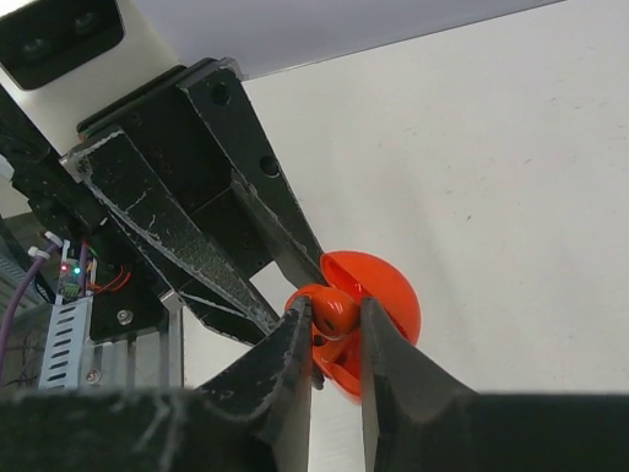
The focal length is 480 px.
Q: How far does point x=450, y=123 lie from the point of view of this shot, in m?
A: 0.506 m.
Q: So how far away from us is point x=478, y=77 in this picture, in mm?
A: 539 mm.
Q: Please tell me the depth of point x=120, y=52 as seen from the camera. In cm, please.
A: 18.4 cm.
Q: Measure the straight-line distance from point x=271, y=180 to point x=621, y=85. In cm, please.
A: 47.6 cm.
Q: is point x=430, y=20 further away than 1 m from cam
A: No.
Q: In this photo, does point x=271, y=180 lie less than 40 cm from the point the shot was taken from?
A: Yes.
